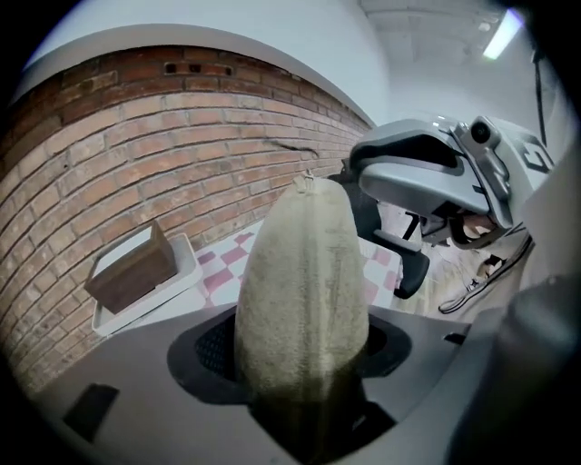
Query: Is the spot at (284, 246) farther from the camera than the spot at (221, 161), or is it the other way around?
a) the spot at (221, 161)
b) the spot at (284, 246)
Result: a)
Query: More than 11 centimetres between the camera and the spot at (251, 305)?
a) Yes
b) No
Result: b)
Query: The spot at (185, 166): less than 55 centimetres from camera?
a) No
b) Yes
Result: b)
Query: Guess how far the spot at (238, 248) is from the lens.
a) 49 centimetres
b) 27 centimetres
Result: a)
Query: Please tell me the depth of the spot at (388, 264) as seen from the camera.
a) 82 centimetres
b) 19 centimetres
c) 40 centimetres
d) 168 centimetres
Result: c)
